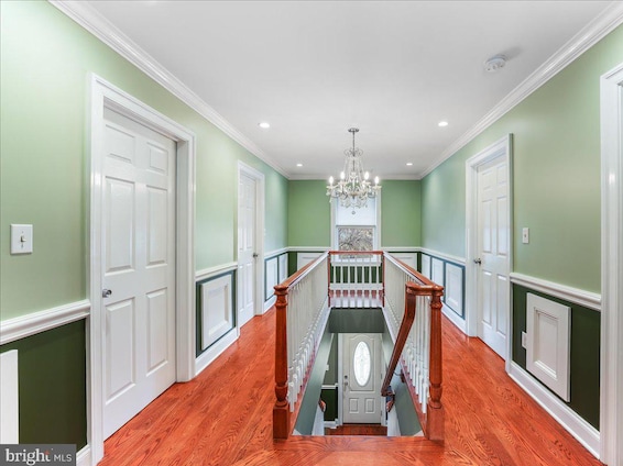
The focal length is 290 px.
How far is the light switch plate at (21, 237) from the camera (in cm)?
127.8
